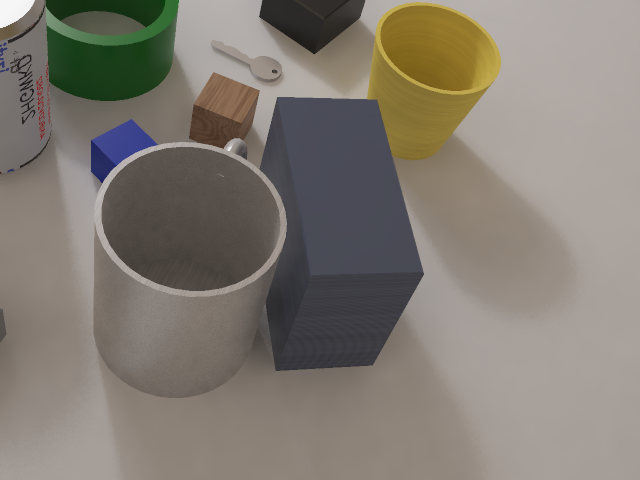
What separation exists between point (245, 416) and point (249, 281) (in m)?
0.105

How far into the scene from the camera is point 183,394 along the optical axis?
1.505 ft

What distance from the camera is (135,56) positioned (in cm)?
54.4

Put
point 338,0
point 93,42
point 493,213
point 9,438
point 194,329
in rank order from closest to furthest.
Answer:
point 194,329, point 9,438, point 93,42, point 493,213, point 338,0

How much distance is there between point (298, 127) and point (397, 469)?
18.6cm

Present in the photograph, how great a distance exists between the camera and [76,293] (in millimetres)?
484

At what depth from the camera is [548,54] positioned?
2.261 ft

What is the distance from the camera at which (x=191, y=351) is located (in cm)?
42.1

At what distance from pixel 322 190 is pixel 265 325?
10.0 centimetres

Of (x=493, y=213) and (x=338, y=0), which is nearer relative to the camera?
(x=493, y=213)

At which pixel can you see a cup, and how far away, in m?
(432, 61), 0.598 m

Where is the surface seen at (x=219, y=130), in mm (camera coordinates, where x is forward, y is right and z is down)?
(549, -62, -68)

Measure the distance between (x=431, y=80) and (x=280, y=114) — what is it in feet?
0.597

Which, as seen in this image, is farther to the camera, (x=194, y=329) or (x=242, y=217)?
(x=242, y=217)

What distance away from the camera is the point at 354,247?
41.9 cm

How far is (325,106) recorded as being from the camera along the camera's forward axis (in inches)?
18.45

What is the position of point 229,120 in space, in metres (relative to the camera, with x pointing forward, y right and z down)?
(0.539, -0.055, -0.073)

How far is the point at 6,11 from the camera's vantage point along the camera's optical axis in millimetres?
441
